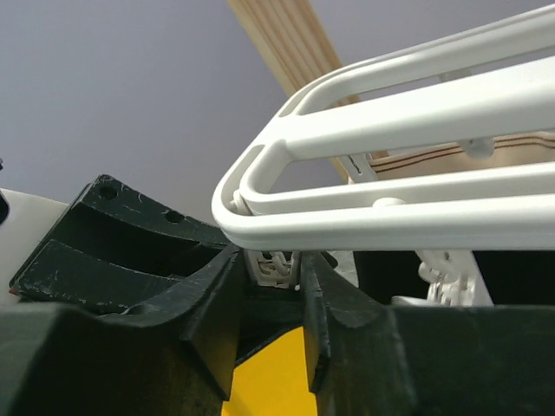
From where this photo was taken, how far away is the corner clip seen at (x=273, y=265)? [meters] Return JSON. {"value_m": 0.150}
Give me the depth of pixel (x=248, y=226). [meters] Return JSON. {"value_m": 0.111}
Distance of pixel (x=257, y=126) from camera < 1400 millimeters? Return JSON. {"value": true}
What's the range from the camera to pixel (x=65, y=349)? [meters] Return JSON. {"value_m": 0.036}
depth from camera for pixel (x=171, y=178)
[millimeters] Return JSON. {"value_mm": 653}
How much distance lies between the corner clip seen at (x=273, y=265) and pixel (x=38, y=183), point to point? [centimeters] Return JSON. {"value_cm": 55.9}
